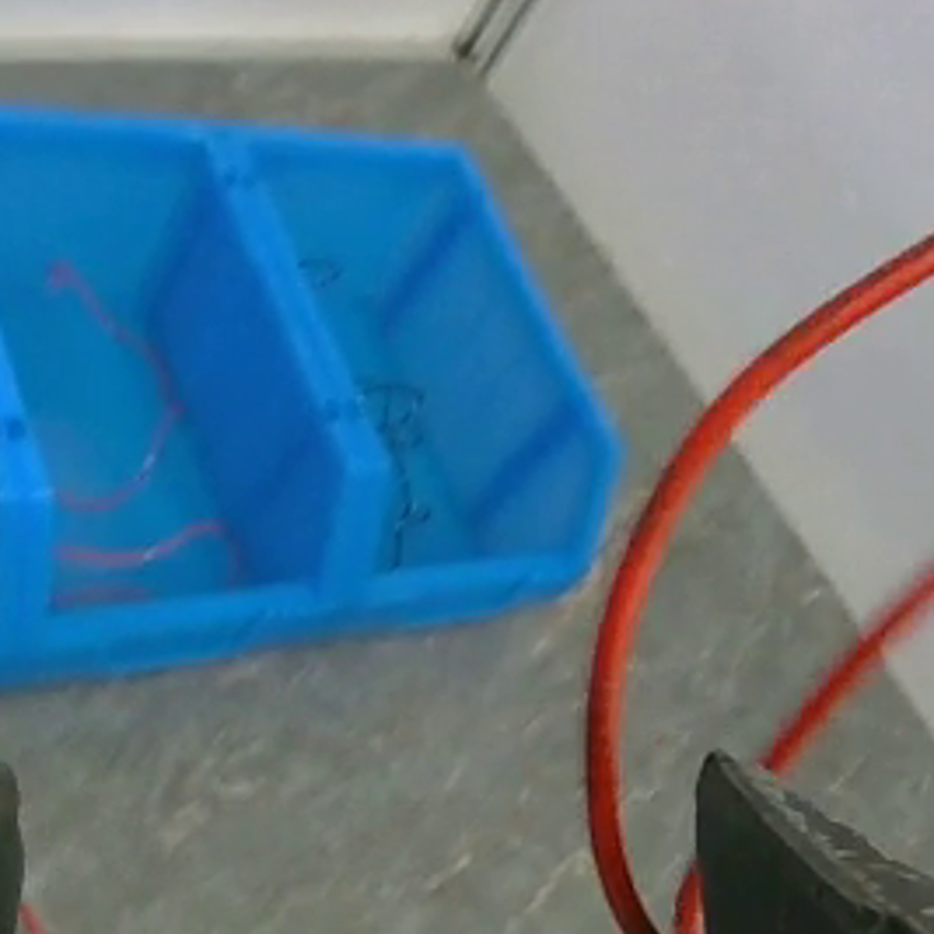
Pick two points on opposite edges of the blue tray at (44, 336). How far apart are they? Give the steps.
Actual span: about 24.8 cm
Edge pixels: (10, 113), (97, 673)
Apparent span = sqrt((97 - 10)^2 + (673 - 113)^2) = 567 px
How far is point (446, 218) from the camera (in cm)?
74.0
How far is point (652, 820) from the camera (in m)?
0.707
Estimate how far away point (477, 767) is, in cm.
67.3
